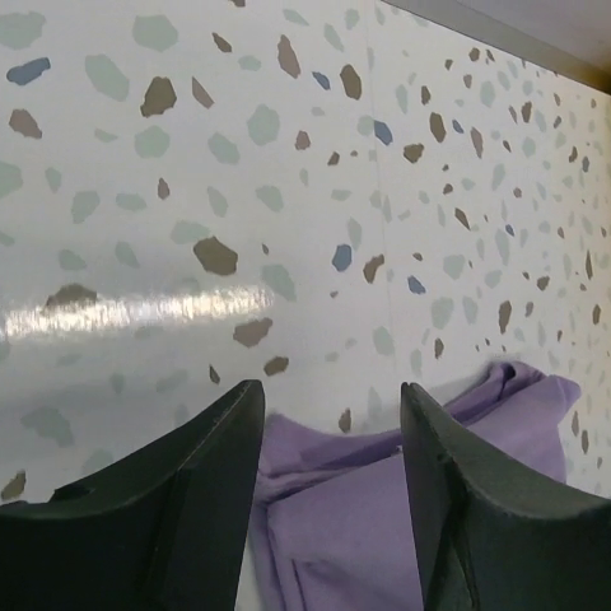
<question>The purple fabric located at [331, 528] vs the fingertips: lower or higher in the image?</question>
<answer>lower</answer>
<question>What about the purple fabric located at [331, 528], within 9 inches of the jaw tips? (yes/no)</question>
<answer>yes</answer>
